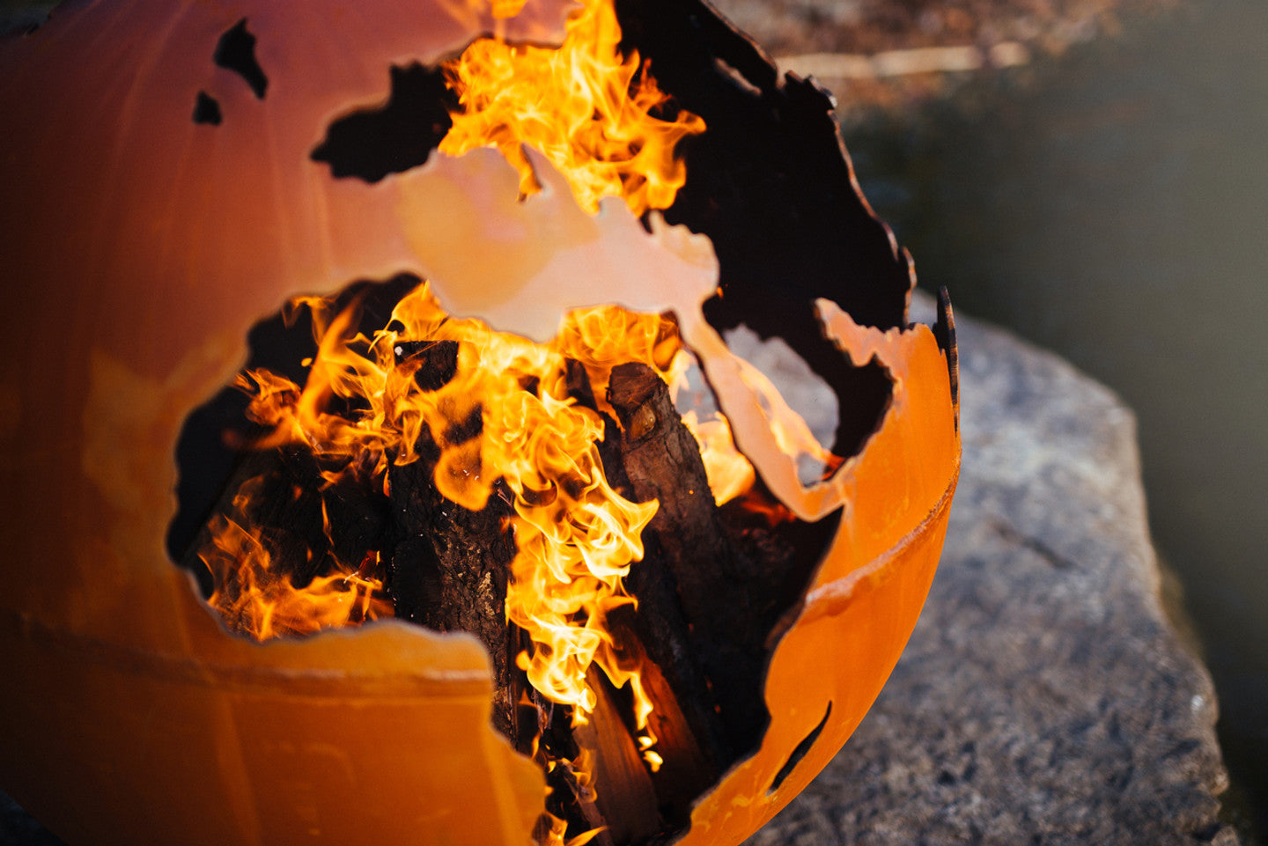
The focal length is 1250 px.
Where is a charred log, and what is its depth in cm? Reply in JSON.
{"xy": [691, 557], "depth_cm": 94.2}
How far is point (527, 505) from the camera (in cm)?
84.7
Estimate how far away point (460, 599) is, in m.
0.828
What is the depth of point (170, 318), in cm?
63.6
